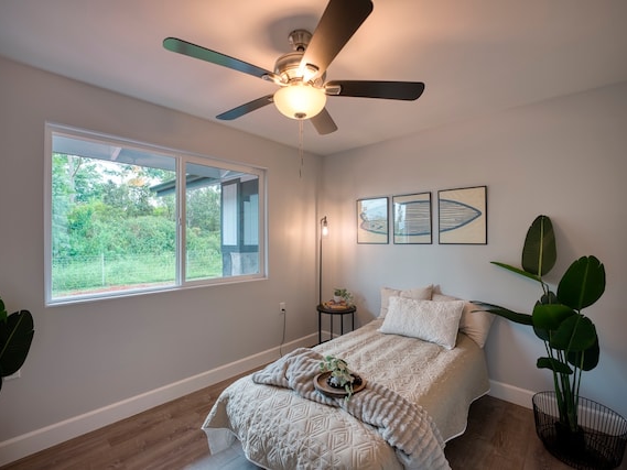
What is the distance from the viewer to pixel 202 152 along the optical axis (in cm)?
289

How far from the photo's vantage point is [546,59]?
192 cm

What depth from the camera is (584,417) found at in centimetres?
229

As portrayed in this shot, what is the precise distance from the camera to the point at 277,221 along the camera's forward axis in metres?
3.54

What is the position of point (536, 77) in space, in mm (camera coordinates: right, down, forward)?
(1551, -1098, 2124)

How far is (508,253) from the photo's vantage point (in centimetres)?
264

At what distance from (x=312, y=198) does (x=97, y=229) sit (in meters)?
2.34

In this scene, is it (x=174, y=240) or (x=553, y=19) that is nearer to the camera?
(x=553, y=19)

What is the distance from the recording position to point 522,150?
8.45 feet

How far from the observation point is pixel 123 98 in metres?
2.41

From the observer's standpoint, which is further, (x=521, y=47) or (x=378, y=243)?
(x=378, y=243)

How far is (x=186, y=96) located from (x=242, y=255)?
1639mm

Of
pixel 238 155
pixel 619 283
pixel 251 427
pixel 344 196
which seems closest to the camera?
pixel 251 427

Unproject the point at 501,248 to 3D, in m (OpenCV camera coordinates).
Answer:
(1.65, 0.12, 2.67)

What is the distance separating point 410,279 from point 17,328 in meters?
3.10

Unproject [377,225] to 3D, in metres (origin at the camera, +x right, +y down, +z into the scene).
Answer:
(0.73, -0.11, 3.50)

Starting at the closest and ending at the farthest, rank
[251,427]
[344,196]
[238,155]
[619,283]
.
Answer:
[251,427] → [619,283] → [238,155] → [344,196]

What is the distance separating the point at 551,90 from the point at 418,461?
2677 mm

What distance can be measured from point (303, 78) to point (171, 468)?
2.42 meters

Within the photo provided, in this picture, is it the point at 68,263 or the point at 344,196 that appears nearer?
the point at 68,263

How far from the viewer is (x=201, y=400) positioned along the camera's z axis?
2666 millimetres

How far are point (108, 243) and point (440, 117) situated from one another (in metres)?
3.05

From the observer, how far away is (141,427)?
2286 millimetres
